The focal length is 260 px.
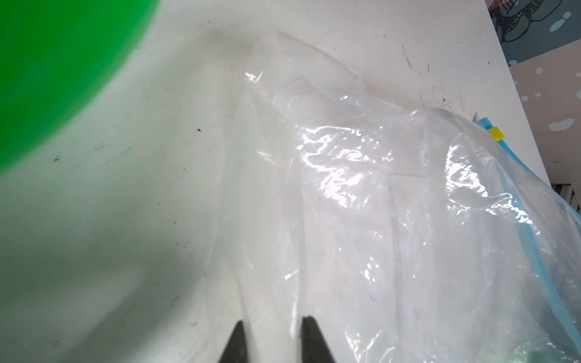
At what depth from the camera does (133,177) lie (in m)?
0.109

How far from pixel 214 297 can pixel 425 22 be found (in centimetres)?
29.8

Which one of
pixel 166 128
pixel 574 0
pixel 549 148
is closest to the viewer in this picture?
pixel 166 128

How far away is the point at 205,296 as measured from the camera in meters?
0.122

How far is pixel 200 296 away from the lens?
12.1 centimetres

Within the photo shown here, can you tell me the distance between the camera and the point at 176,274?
0.116m

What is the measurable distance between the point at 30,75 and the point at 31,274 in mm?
69

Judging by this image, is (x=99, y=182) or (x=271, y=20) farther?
(x=271, y=20)

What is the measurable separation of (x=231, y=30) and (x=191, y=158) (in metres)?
0.071

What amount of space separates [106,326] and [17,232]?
0.150ft

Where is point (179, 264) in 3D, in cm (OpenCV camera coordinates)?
(-5.1, 3.5, 11.7)

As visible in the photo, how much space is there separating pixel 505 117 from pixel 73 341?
0.461m

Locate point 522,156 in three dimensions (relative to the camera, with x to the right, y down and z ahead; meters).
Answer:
(0.310, -0.031, 0.376)

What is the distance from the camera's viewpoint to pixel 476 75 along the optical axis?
1.053 feet

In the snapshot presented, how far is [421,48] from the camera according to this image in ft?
0.846

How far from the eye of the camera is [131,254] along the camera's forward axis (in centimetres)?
10.6

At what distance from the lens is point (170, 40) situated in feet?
0.404

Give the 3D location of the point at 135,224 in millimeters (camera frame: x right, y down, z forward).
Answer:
(-66, 17, 108)

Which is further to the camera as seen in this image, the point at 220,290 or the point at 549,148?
the point at 549,148

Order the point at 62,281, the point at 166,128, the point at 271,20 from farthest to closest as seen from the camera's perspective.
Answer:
the point at 271,20
the point at 166,128
the point at 62,281

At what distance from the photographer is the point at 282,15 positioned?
16.5 cm

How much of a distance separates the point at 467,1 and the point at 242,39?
32.6cm
